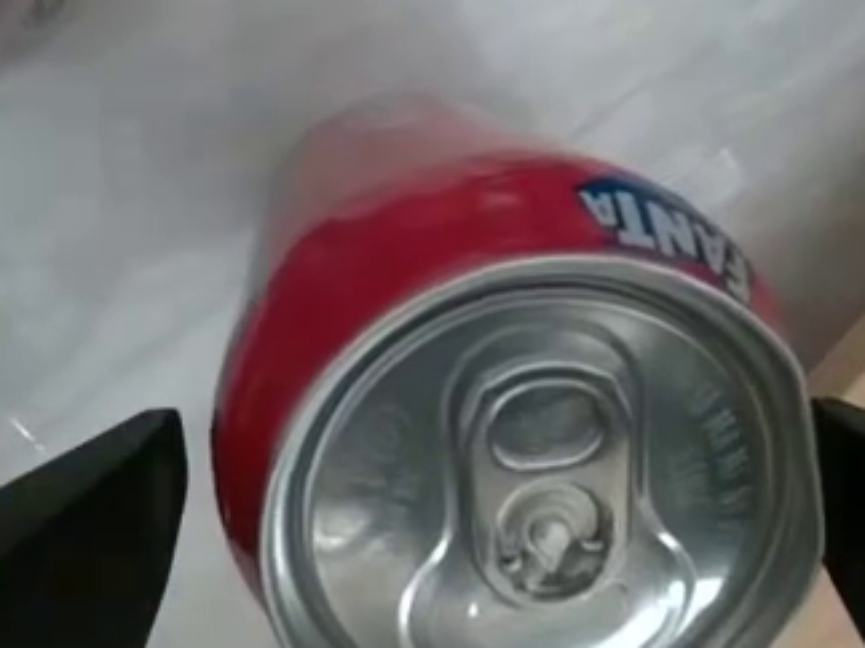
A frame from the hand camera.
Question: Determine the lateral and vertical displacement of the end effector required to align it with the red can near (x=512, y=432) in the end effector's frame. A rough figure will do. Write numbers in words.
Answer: Right one millimetre; up fifteen millimetres.

